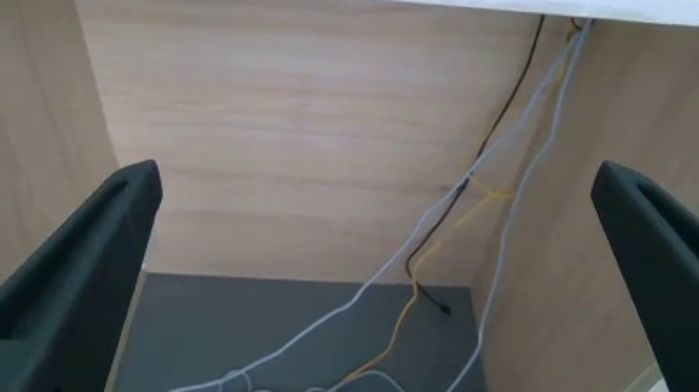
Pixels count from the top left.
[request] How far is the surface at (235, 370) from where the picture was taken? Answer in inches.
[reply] 47.4 inches
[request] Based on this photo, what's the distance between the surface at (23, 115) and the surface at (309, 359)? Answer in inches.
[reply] 29.0 inches
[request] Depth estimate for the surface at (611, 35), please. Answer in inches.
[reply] 32.4 inches
